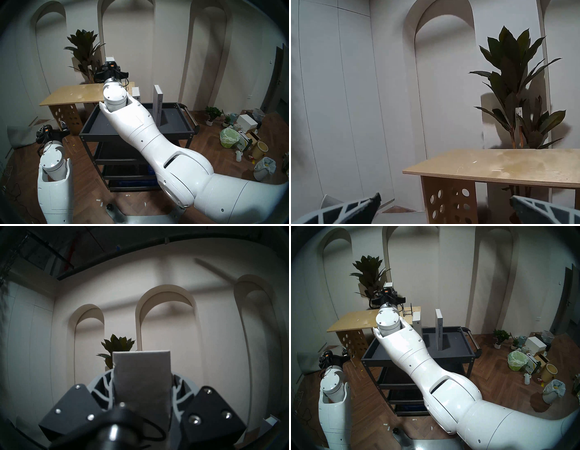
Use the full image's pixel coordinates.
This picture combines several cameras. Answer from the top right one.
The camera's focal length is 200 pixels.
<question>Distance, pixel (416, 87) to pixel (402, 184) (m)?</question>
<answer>1.13</answer>
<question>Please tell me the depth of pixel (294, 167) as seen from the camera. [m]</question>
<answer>1.48</answer>
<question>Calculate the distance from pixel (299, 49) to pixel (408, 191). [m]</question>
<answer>1.75</answer>
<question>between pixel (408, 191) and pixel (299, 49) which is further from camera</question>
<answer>pixel (408, 191)</answer>
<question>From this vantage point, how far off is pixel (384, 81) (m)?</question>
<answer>2.23</answer>
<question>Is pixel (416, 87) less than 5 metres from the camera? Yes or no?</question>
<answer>yes</answer>
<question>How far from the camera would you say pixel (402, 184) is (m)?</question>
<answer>2.23</answer>
